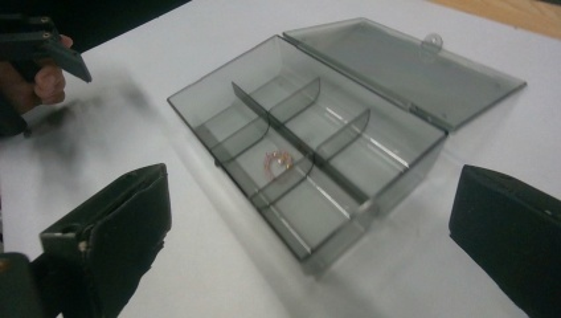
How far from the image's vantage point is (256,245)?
20.4cm

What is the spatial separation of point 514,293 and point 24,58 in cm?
35.2

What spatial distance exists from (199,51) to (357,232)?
0.997 feet

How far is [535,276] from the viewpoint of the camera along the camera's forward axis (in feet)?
0.21

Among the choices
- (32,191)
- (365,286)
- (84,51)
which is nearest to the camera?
(365,286)

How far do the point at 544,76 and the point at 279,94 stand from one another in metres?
0.24

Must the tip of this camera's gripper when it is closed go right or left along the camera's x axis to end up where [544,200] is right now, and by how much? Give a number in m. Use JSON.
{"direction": "right", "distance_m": 0.053}

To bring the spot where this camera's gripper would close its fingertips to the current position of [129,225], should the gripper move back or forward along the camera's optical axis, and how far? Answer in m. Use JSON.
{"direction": "back", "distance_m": 0.046}

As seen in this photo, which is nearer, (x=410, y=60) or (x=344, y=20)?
(x=410, y=60)

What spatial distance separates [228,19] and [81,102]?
221 mm

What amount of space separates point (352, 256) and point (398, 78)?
181 mm

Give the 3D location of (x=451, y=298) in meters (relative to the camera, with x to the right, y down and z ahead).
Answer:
(0.100, 0.081, 0.165)

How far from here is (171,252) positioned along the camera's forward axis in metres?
0.21

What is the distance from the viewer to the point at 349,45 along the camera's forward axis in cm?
32.3

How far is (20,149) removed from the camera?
31.2 centimetres

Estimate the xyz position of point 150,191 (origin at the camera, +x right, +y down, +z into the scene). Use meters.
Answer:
(-0.034, 0.009, 0.075)

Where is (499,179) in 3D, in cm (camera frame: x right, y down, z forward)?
(5.9, 0.6, 7.7)

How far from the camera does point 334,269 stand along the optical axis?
0.609 feet

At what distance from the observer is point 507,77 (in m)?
0.26

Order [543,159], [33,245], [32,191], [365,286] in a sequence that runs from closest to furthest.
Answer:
[365,286], [543,159], [33,245], [32,191]

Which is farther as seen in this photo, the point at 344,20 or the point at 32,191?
the point at 344,20

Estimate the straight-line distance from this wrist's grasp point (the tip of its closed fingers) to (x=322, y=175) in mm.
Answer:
114

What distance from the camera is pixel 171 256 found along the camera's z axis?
0.21 metres

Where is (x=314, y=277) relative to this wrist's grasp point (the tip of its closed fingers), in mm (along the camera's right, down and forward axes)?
(13, 70, 73)

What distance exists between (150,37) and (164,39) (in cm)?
2.7

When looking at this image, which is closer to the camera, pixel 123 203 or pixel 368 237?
pixel 123 203

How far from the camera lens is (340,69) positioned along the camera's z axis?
9.34 inches
